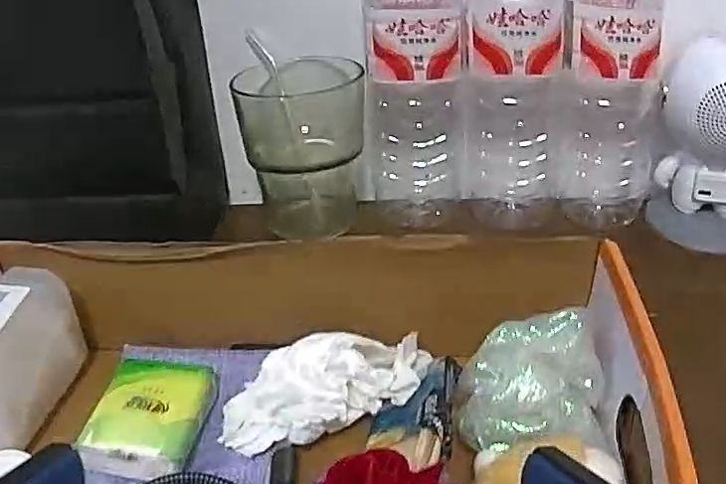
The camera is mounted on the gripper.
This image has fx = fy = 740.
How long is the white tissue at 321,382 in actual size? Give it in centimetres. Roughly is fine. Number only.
10

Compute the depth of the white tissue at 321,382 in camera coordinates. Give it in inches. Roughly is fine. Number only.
13

